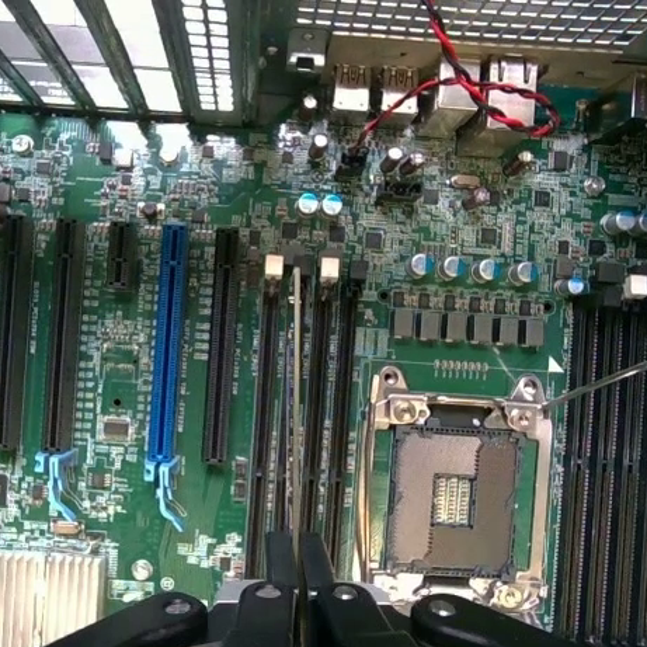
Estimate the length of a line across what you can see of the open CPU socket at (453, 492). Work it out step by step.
Physical size ≈ 6.4 cm
Edges: (389, 489), (546, 498)
Size in the image = √((546 - 389)² + (498 - 489)²) = 157 px
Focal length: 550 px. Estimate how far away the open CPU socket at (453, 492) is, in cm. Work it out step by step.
Depth = focal length × physical size / size in the image = 550 × 6.4 / 157 = 22.4 cm
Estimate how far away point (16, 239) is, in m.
0.211
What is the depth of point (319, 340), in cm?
21.8
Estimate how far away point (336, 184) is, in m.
0.221
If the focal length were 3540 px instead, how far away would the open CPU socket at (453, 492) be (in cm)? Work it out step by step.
Depth = focal length × physical size / size in the image = 3540 × 6.4 / 157 = 144.3 cm
